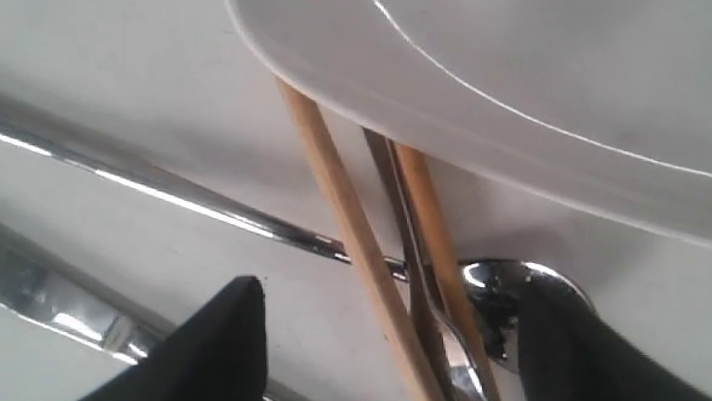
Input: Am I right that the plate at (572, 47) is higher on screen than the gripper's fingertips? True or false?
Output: true
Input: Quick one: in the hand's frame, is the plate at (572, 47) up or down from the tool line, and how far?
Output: 0.041 meters up
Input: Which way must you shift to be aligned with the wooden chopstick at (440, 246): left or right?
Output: right
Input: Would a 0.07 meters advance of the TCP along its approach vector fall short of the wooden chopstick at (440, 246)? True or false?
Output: false
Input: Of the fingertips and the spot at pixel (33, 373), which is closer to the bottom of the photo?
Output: the spot at pixel (33, 373)
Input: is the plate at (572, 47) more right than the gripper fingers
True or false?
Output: true
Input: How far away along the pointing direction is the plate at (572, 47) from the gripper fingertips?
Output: 0.073 meters
